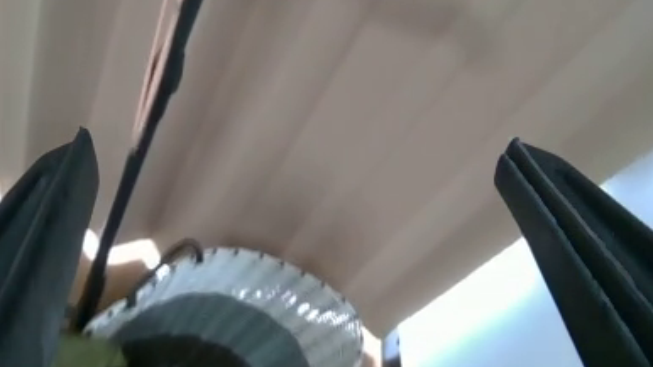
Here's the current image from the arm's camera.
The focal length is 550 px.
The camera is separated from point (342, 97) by 102.0 centimeters.
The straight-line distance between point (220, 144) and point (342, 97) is 26.2 centimeters.
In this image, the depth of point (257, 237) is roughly 133.4 centimeters.
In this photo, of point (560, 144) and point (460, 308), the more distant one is point (460, 308).
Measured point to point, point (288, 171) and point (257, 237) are 23.7 centimeters apart.
